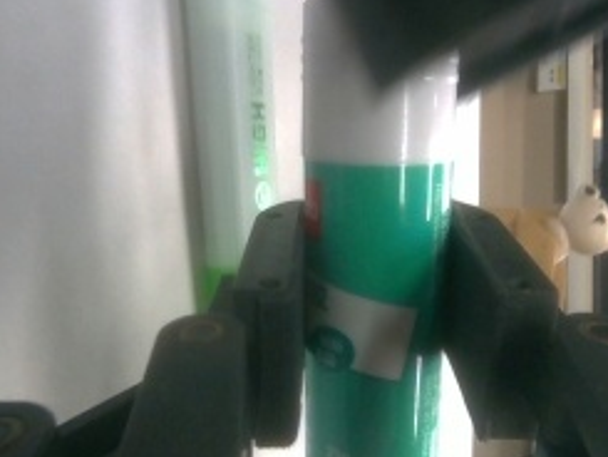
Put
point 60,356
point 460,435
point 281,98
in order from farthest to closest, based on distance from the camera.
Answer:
point 460,435, point 281,98, point 60,356

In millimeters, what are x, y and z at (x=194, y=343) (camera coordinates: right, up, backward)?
(-13, -14, -67)

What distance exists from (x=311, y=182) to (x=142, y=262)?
0.186 ft

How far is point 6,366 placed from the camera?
10.0 centimetres

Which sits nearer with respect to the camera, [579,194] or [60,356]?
[60,356]

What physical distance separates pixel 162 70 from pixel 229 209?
38mm

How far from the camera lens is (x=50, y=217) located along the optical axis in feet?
0.349

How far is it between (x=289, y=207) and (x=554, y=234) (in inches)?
7.46

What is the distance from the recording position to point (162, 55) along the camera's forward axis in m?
0.131

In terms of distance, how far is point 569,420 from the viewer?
0.209 ft

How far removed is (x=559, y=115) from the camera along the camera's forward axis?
1.466m

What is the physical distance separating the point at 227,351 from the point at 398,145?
0.129 feet

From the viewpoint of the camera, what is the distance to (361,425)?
0.091 metres

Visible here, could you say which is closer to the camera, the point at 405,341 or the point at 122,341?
the point at 405,341

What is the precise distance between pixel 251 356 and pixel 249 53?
3.53 inches

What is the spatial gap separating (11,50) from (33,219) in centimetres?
3.1

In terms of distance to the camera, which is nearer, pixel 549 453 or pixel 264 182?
pixel 549 453

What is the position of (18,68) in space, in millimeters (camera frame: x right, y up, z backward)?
(-52, 30, -100)

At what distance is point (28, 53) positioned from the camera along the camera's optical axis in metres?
0.101

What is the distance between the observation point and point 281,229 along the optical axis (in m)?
0.092

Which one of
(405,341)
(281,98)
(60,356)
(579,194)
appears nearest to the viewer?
(405,341)

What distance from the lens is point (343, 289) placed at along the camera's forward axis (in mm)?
87

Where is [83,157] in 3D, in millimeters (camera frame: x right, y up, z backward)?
(-46, 15, -113)
